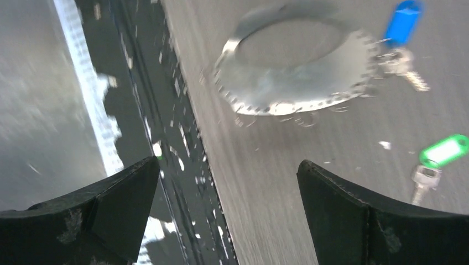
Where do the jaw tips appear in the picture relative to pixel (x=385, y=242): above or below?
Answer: above
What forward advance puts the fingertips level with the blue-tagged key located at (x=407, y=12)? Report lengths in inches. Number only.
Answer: 6.6
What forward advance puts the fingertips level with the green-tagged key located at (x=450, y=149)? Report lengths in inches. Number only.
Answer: 2.5
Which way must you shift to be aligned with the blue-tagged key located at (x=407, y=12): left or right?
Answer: right
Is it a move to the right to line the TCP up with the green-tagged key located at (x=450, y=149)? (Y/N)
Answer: Y
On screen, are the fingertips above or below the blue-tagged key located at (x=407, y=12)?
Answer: below
